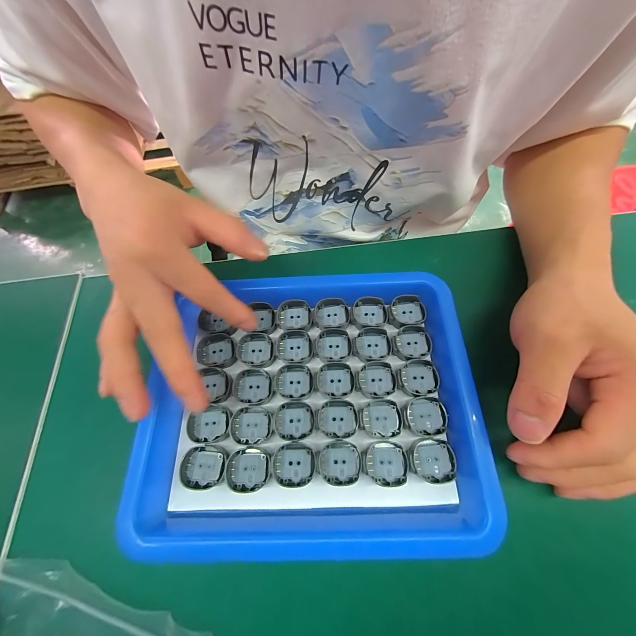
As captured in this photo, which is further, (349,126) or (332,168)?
(332,168)

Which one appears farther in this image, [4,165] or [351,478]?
[4,165]

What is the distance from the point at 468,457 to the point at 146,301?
0.21 meters

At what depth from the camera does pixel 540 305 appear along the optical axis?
0.16 meters

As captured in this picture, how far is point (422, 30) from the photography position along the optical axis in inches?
5.18

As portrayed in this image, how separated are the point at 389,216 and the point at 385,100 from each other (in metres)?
0.09

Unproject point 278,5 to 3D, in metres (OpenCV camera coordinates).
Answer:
(-0.020, -0.159, 0.137)

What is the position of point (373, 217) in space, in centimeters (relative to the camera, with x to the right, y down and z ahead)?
(5.0, -9.1, 24.3)

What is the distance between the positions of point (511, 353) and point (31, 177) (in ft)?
6.17

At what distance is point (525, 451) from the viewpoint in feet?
0.49

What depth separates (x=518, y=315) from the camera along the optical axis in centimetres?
16.7

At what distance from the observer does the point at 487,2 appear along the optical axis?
0.12 metres

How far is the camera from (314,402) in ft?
0.64

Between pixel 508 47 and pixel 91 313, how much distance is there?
0.35 m

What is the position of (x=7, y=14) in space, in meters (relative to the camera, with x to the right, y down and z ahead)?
(-0.220, -0.215, 0.190)

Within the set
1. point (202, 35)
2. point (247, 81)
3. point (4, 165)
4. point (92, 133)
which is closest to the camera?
point (202, 35)

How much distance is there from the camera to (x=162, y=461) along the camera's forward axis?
177mm

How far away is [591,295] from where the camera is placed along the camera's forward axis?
0.15 m

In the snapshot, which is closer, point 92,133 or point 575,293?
point 575,293

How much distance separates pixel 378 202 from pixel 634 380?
7.51 inches

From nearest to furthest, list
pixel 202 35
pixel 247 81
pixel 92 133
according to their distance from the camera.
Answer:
pixel 202 35, pixel 247 81, pixel 92 133

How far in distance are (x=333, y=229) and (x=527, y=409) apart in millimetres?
197

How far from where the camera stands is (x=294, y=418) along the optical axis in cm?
18.4
